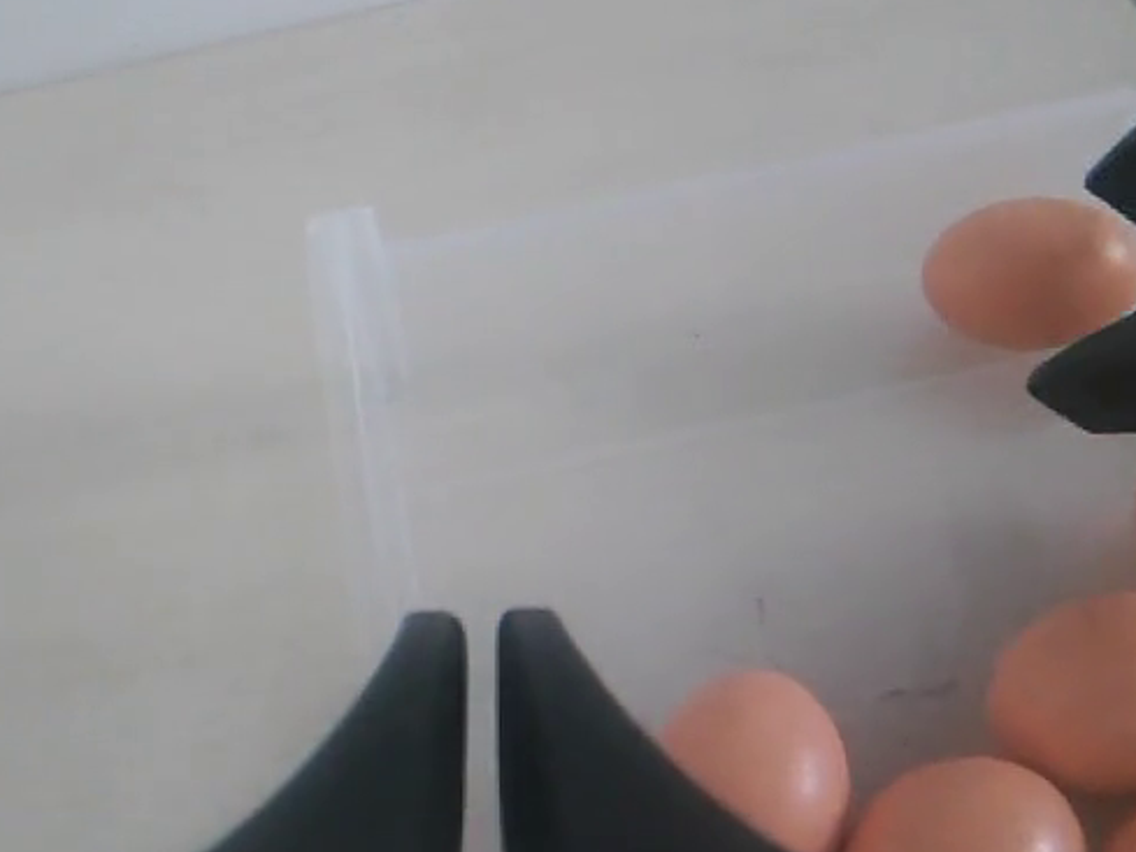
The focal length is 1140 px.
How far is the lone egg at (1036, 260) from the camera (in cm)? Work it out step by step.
Physical size ≈ 4.3 cm
Edge pixels: (1036, 198), (1036, 349)
Size in the image = 349 − 198 = 151 px
Distance from the camera = focal length × physical size / size in the image = 1140 × 4.3 / 151 = 32.5 cm
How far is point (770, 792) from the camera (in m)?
0.238
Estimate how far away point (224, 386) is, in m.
0.387
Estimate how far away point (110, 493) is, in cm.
36.6
